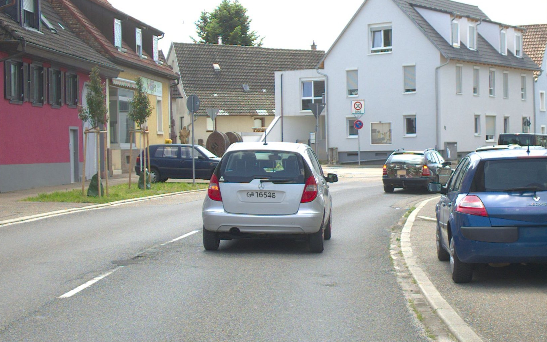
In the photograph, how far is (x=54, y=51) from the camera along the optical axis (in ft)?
119

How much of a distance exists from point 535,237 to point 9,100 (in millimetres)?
24361

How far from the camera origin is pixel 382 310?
35.4 ft

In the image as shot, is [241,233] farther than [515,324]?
Yes

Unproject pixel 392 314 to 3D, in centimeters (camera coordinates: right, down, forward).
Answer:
(109, 132, 1053)

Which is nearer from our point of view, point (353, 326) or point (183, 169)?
point (353, 326)

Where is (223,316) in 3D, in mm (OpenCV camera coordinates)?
(-451, 1307, 10358)

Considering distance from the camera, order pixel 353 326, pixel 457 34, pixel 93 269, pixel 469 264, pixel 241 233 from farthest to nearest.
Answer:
pixel 457 34, pixel 241 233, pixel 93 269, pixel 469 264, pixel 353 326

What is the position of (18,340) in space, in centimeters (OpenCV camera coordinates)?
(-201, 133, 902)

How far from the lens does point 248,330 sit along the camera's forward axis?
380 inches

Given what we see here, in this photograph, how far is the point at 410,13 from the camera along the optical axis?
7071 cm

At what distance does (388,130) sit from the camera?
71947 millimetres

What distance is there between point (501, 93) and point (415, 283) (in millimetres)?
64515

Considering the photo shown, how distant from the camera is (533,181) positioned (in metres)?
11.9

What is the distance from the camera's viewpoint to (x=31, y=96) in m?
35.7

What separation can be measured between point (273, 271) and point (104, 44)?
33.6 meters

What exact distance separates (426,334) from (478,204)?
2.99 m

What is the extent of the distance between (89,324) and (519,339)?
3.60 metres

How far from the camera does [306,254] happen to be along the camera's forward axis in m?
16.0

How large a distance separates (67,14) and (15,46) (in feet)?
42.4

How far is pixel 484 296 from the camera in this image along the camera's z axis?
37.6 feet

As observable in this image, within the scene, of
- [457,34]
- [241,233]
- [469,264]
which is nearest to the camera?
[469,264]

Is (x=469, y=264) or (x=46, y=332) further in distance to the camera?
(x=469, y=264)
